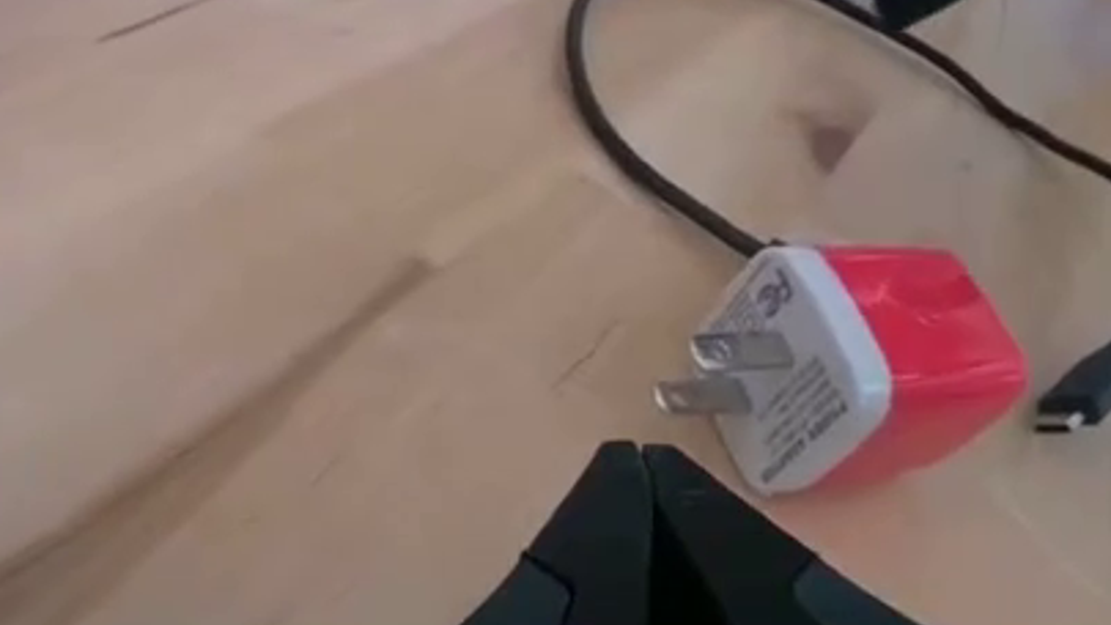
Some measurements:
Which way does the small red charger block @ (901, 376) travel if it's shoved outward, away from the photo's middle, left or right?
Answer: Right.
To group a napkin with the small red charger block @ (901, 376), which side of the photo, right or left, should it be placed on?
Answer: Right.
